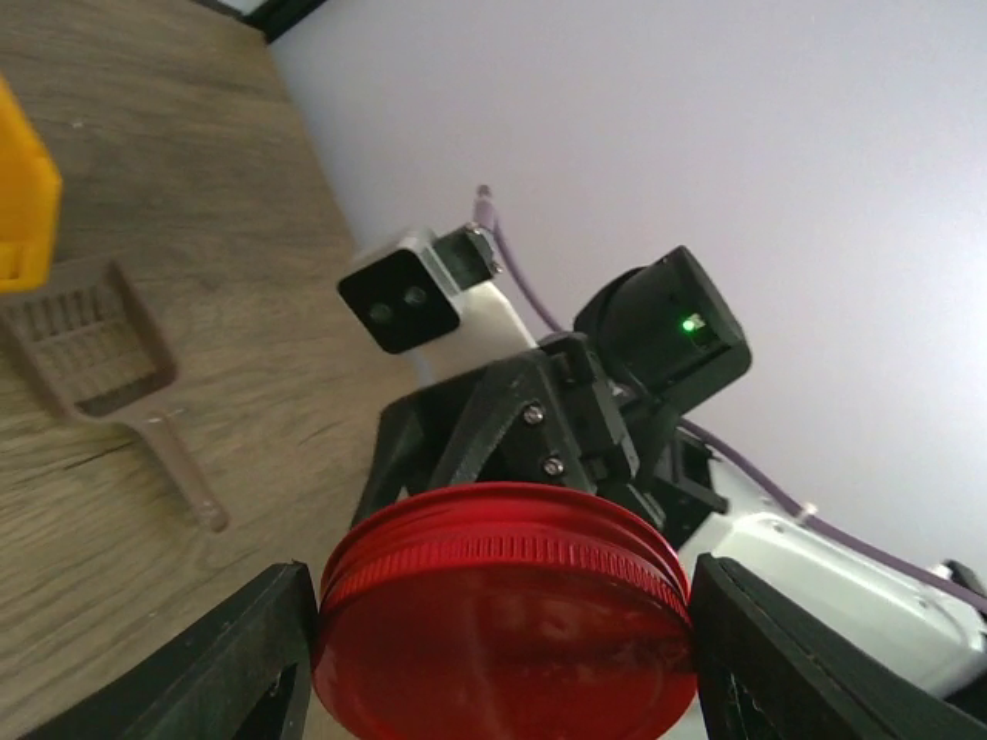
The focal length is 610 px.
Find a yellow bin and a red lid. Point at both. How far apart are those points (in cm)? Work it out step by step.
Yellow bin: at (28, 176), depth ≈ 31.8 cm
Red lid: at (495, 609), depth ≈ 7.9 cm
Offset across the image ≈ 28.5 cm
Depth offset = 31.8 - 7.9 = 23.9 cm
Total distance = √(offset across the image² + depth offset²) = √(28.5² + 23.9²) = 37.2 cm
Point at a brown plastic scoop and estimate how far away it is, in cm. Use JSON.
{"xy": [87, 343], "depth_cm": 38.7}
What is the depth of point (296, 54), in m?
0.76
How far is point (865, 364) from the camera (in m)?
0.63
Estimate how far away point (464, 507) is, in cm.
8.5
